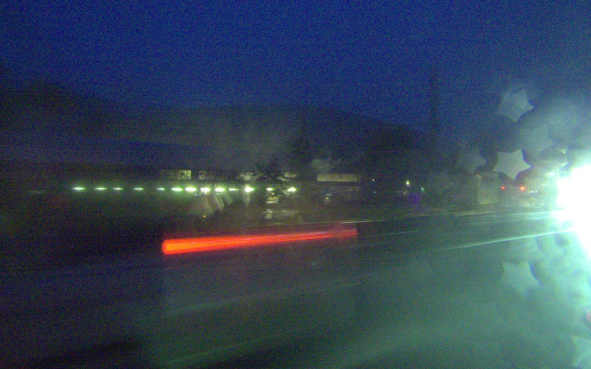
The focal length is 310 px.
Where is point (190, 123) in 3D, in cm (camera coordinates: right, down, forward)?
(-71, -40, 208)

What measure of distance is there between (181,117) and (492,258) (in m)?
7.52

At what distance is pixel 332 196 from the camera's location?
2.57 m

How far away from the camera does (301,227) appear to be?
2.42 meters

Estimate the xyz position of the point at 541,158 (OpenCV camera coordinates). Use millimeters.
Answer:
(24936, -2548, 30917)

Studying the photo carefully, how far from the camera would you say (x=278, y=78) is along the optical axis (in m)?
2.20

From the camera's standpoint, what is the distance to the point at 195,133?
2.07m

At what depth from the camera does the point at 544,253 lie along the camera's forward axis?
25.2 feet

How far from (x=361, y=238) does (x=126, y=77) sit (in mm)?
1964

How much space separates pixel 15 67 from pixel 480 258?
8152 mm

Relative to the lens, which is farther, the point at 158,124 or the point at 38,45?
the point at 158,124

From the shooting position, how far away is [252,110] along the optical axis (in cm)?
225

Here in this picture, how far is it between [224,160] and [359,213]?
3.83 feet

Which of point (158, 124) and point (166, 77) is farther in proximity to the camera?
point (158, 124)

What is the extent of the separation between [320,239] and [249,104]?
1131 mm

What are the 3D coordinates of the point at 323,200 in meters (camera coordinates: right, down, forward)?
(0.24, 0.13, 2.61)

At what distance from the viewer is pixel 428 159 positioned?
2061cm

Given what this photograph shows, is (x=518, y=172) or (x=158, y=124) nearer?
(x=158, y=124)

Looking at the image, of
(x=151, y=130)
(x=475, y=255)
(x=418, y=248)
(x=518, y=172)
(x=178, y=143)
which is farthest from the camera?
(x=518, y=172)

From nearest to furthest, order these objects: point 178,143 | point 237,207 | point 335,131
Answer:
1. point 178,143
2. point 237,207
3. point 335,131

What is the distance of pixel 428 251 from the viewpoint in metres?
8.05

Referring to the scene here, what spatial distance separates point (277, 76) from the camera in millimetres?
2165

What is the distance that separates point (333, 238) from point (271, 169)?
0.75 metres
